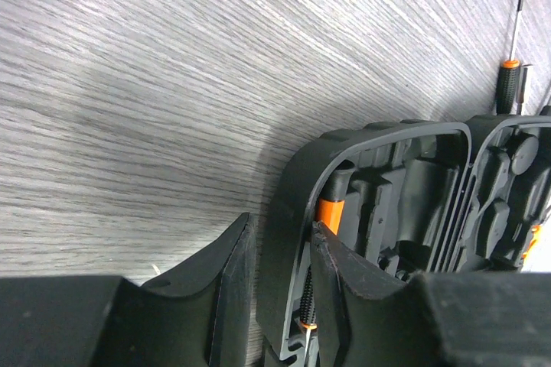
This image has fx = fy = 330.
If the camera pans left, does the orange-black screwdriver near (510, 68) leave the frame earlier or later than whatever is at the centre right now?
earlier
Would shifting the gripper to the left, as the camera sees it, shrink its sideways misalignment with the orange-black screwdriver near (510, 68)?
no
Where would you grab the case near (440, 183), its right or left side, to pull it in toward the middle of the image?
left
